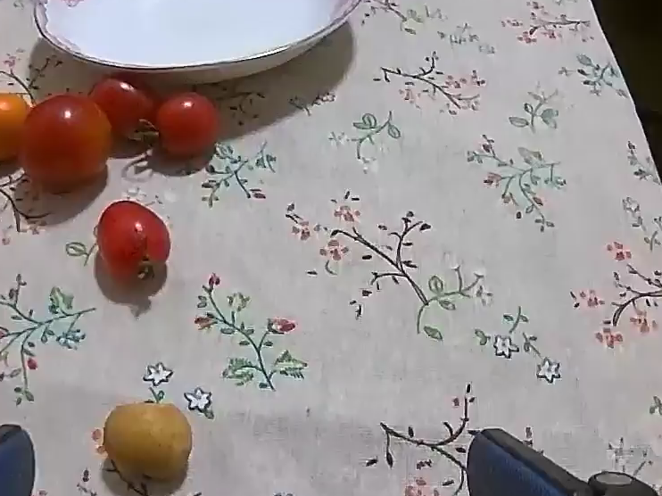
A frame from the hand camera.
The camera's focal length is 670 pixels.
Q: How far is the tomato at column 63, row 133 from me, looking through this camera, in millimetres? Digits only.
A: 259
Q: From this photo, how wide is the tomato at column 63, row 133, in millimetres? Digits only.
A: 38
